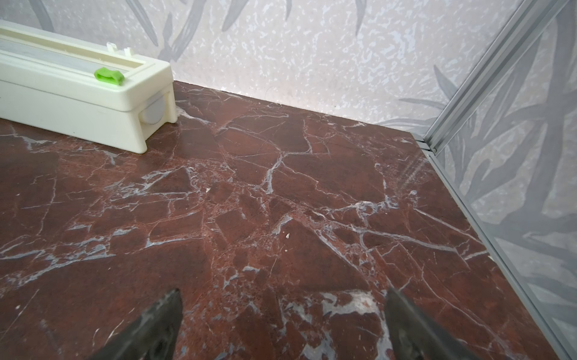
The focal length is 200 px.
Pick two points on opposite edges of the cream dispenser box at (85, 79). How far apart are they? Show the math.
True size ~ 10.8 cm
Edges: (71, 135), (95, 44)
Apparent size = sqrt((95 - 71)**2 + (135 - 44)**2) = 94 px
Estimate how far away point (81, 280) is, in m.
0.15
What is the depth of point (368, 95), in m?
0.43
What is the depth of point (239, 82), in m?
0.43
